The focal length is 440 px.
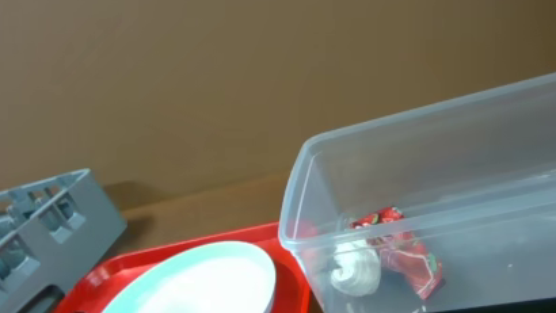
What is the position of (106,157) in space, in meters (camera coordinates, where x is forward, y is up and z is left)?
(0.693, -0.003, 0.261)

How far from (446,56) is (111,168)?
51.5cm

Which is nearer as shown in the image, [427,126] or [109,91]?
[427,126]

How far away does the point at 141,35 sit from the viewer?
598 mm

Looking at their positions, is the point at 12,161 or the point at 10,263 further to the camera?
the point at 12,161

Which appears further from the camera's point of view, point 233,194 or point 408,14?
point 233,194

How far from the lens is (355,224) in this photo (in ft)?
1.42

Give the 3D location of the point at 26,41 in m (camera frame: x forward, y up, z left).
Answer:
(0.633, 0.158, 0.345)

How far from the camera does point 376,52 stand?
54.9cm

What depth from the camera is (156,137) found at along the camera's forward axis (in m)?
0.66

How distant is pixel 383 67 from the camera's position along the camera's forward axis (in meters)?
0.56

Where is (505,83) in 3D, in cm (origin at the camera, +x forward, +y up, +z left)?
(53.7, 9.2, -28.6)

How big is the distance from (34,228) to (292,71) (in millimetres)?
364

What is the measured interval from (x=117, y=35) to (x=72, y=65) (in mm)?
86

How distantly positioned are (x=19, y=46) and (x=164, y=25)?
21.9cm

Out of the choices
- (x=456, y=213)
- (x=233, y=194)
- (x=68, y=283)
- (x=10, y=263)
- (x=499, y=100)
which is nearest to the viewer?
(x=456, y=213)

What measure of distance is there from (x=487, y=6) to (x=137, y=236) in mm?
541

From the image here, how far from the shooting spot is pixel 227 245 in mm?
470

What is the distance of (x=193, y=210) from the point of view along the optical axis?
0.64 m

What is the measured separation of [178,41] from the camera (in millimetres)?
592

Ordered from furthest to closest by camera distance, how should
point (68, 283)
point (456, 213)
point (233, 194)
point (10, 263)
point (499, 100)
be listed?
1. point (233, 194)
2. point (68, 283)
3. point (10, 263)
4. point (499, 100)
5. point (456, 213)

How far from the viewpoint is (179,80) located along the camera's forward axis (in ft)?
2.02

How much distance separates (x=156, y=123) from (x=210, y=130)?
0.266ft
